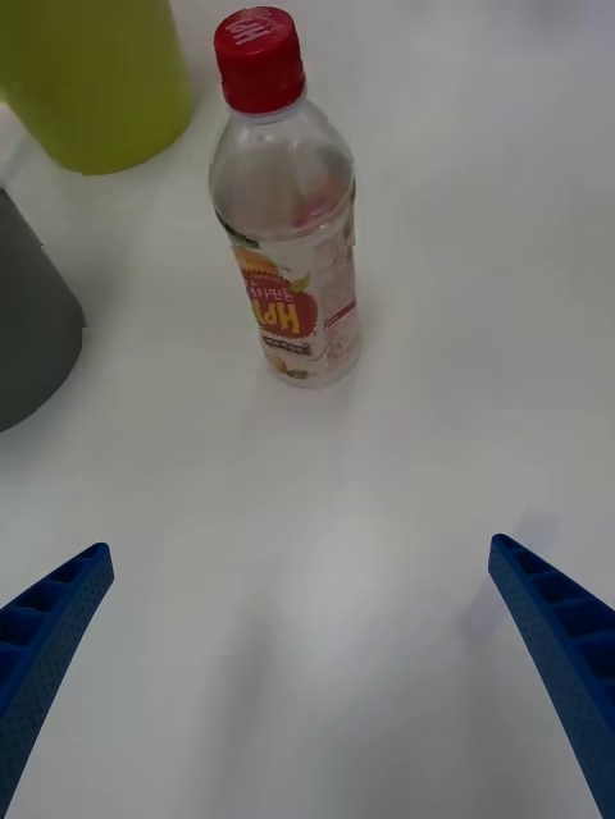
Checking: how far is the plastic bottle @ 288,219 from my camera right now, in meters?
Depth: 0.217 meters.
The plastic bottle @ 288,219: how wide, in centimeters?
I'd put it at 6.4 centimeters.
